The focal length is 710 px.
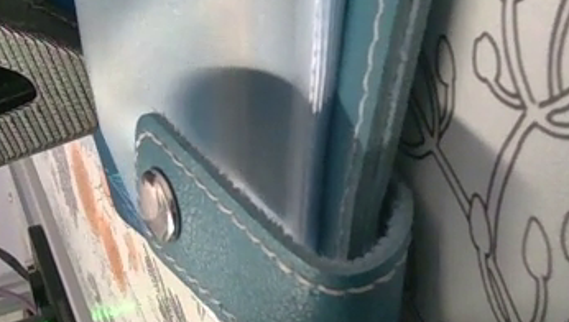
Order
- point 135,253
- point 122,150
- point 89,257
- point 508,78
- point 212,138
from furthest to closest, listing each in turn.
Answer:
point 89,257 → point 135,253 → point 122,150 → point 212,138 → point 508,78

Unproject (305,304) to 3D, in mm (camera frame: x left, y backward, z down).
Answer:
(-2, -72, 15)

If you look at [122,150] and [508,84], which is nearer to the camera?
[508,84]

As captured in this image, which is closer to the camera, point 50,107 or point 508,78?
point 508,78

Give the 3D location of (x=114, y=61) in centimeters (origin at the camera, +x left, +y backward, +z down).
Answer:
(2.5, -10.5, -1.5)

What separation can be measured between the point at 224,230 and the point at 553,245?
0.122 ft

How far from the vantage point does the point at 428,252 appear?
7.7cm

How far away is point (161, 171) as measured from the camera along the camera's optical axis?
92 millimetres

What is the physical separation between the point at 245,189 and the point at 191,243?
0.010m

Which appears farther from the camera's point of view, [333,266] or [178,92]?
[178,92]

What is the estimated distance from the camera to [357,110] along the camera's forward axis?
6.9 cm

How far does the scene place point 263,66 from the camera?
0.251 feet

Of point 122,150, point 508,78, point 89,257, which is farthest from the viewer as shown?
point 89,257

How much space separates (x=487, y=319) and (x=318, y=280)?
0.057 ft

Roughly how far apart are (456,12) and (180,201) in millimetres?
43

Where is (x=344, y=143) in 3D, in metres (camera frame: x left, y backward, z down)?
(-0.006, -0.072, -0.002)

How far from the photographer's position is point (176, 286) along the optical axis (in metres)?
0.188

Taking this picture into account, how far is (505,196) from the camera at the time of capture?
64 mm

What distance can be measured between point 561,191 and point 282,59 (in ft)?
0.101

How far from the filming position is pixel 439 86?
0.068 meters

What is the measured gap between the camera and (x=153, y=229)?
96 mm

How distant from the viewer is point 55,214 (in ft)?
1.453
